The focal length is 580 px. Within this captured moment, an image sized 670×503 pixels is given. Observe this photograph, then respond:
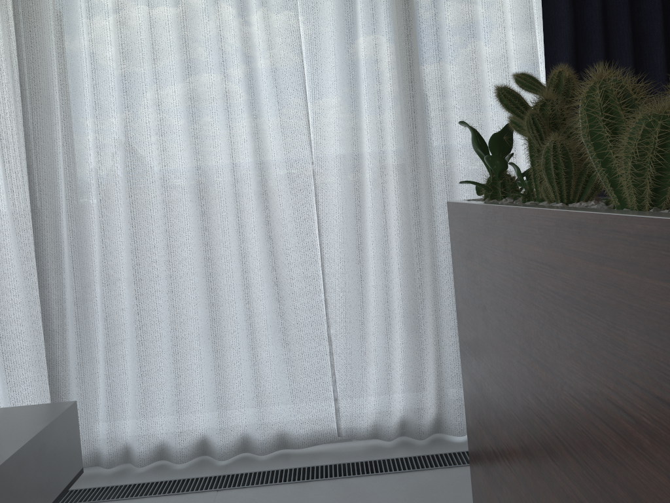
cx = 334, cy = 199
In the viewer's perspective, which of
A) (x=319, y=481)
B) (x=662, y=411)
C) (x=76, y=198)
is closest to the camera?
(x=662, y=411)

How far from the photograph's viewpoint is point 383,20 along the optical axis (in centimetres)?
230

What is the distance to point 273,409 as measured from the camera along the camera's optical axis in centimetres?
230

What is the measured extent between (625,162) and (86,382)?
218cm

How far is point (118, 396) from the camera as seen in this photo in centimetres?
228

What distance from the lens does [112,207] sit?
7.48ft

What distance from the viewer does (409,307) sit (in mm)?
2290

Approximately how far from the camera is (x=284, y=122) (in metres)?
2.25

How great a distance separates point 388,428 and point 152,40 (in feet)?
5.80

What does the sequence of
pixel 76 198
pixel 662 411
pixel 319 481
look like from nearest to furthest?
1. pixel 662 411
2. pixel 319 481
3. pixel 76 198

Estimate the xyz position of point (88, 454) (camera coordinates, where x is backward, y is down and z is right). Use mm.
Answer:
(-2270, 998, -968)

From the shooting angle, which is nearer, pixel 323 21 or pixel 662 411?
pixel 662 411

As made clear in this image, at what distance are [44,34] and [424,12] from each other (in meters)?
1.49

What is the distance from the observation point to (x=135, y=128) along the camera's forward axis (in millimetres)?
2236

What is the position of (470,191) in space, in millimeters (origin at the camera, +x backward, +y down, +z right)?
(-2296, -33, 539)

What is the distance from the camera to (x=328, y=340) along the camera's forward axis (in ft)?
7.47

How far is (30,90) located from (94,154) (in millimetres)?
346

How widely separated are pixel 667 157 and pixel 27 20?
232 cm

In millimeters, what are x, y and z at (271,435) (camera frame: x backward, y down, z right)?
(-2280, 930, -252)

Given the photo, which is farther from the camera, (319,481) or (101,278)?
(101,278)

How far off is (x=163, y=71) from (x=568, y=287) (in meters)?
1.88

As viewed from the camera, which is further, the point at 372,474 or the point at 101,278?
the point at 101,278

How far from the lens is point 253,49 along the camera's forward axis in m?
2.24
